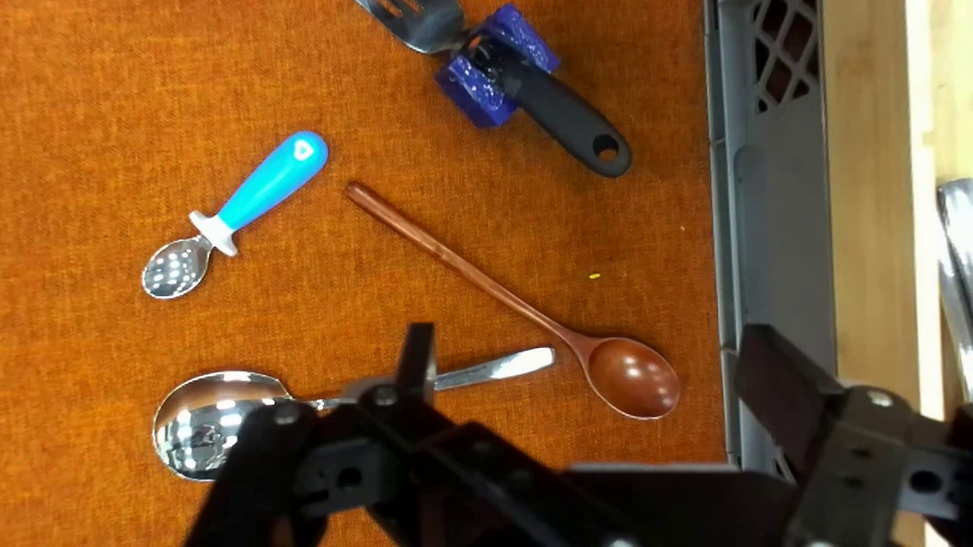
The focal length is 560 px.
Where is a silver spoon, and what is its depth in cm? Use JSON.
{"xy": [177, 264], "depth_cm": 30.8}
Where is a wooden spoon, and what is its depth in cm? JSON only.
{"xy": [633, 381], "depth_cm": 33.2}
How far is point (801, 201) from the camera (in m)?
0.28
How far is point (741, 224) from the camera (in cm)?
33.2
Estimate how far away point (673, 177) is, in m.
0.34
